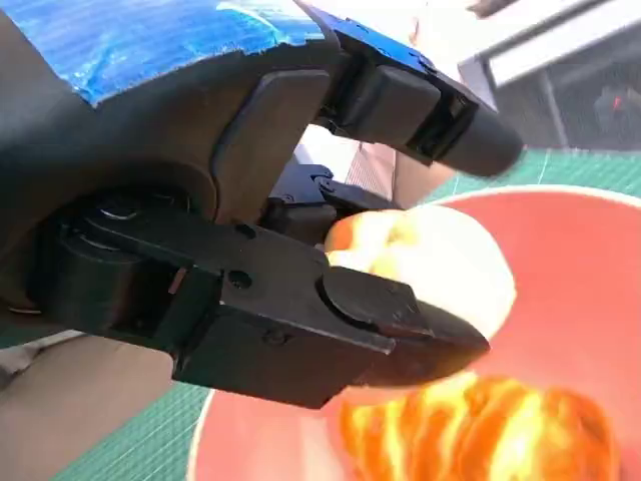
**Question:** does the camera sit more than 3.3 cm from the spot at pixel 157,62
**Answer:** yes

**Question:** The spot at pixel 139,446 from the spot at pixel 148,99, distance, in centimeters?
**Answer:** 38.1 cm

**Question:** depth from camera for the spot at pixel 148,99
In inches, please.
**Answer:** 2.1 in

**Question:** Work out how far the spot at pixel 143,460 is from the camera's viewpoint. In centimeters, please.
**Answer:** 32.8 cm

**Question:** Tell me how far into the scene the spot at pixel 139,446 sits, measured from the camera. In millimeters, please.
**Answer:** 347 mm

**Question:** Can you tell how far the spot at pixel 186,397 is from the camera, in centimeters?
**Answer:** 37.2 cm

